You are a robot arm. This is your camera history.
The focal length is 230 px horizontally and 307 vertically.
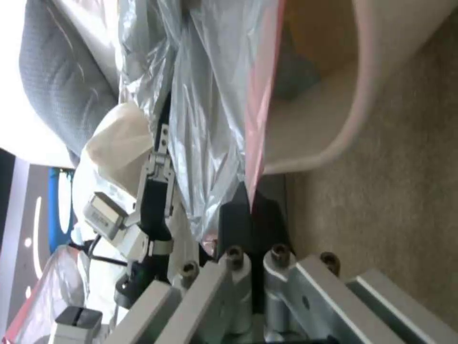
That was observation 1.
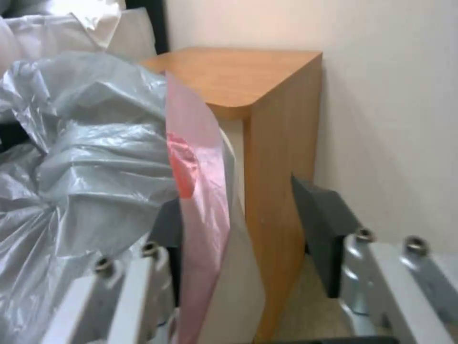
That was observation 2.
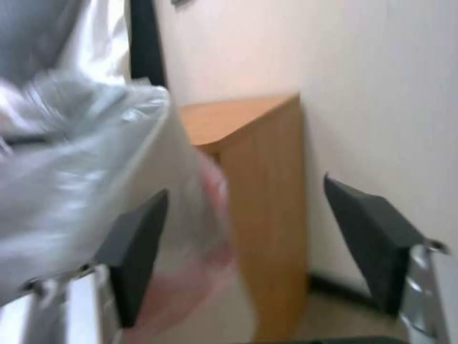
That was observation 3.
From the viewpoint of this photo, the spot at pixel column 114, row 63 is 69 cm away.
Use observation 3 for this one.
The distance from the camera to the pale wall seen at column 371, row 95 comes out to 48 cm.
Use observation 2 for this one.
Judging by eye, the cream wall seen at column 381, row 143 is 50 cm from the camera.
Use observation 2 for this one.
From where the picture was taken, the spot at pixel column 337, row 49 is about 49 cm away.
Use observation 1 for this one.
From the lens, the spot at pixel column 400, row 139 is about 44 cm away.
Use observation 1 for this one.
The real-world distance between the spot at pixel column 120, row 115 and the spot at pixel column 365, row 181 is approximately 53 cm.
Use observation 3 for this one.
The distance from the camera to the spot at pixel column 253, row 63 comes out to 61 cm.
